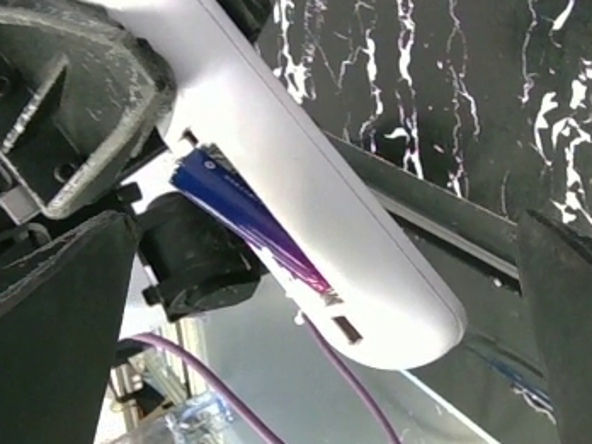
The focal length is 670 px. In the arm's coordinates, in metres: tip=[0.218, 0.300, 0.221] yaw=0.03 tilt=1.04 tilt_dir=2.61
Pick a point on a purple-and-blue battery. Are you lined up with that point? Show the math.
Purple-and-blue battery: at (201, 177)
Spot straight below the gripper: (327, 228)
Offset right in the image ≈ -0.017 m
Offset up in the image ≈ 0.013 m
Image right, in the arm's axes = (cos(yaw), sin(yaw)) = (cos(0.03), sin(0.03)) = (1.000, 0.030)
Image up, in the arm's axes = (-sin(yaw), cos(yaw)) = (-0.030, 1.000)
Move = offset right × image right + offset up × image up = -0.017 × (1.000, 0.030) + 0.013 × (-0.030, 1.000) = (-0.017, 0.012) m
Target = tip + move = (0.218, 0.300) + (-0.017, 0.012) = (0.201, 0.312) m
Length of the move = √((-0.017)² + 0.012²) = 0.021 m
Lined up (within 0.02 m)? 0.021 ≥ 0.02, so no
